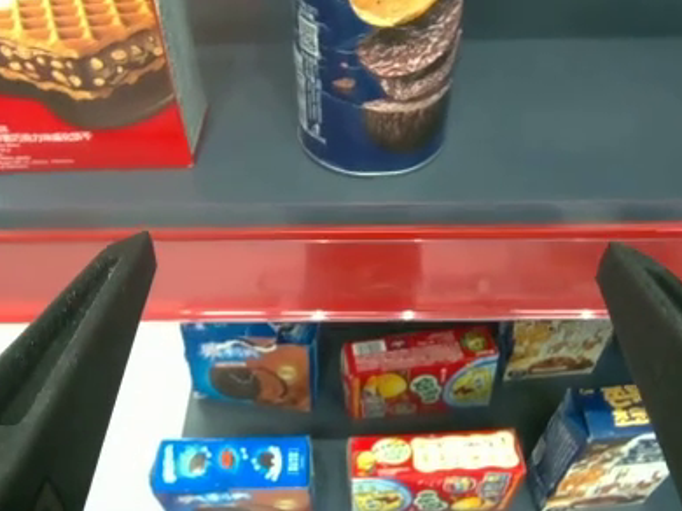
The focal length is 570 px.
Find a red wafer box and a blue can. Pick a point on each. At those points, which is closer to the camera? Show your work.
Red wafer box: pixel (453, 473), depth ~ 47.4 cm
Blue can: pixel (375, 72), depth ~ 20.5 cm
Comparison: 20.5 < 47.4
Closer: blue can
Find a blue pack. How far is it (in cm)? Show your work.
Location: (250, 359)
Opposite edges: (191, 367), (315, 367)
Apparent span = 315 - 191 = 124 px
True span ~ 12.6 cm
Depth = focal length * true span / apparent span = 570 * 12.6 / 124 = 57.9 cm
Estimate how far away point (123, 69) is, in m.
0.21
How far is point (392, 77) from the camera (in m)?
0.21
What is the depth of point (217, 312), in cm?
23.8
